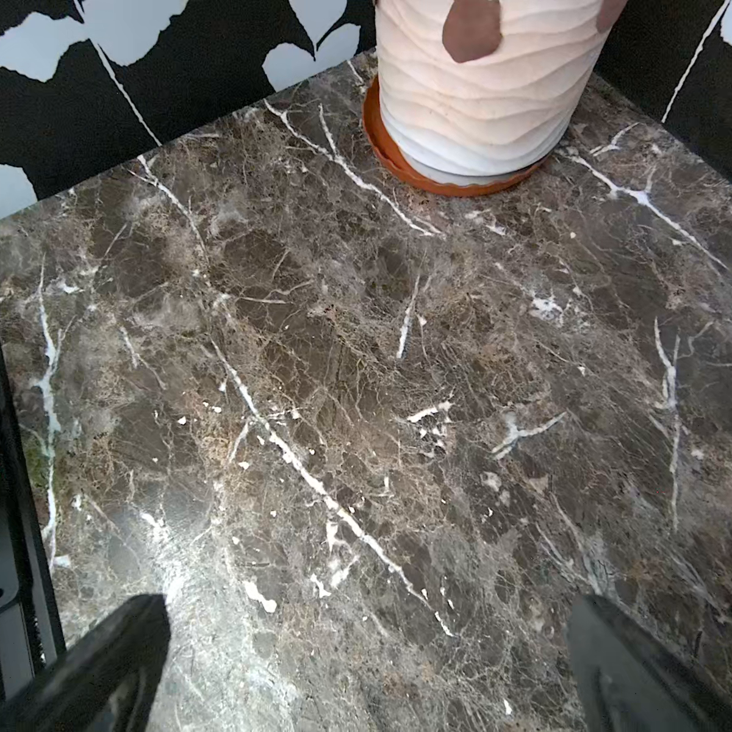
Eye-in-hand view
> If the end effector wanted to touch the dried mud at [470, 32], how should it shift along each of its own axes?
2.9in to the right, 6.3in up and 11.6in forward
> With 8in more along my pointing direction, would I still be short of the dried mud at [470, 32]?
yes
